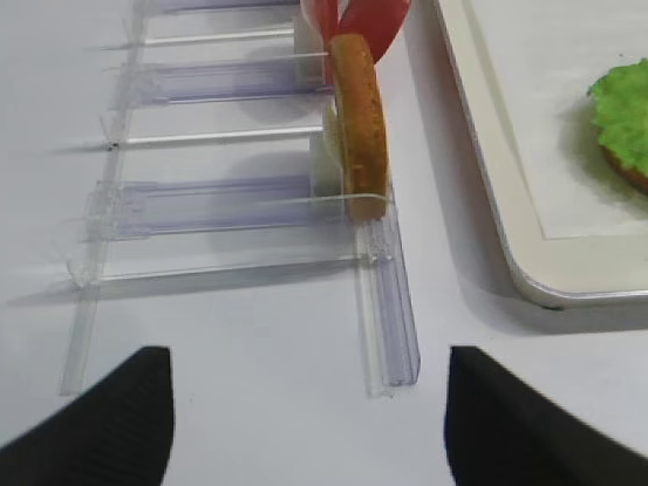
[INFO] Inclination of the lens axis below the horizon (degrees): 55°
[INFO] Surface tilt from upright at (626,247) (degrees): 89°
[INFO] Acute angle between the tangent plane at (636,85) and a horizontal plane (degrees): 7°
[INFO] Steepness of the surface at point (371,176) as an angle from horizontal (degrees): 81°
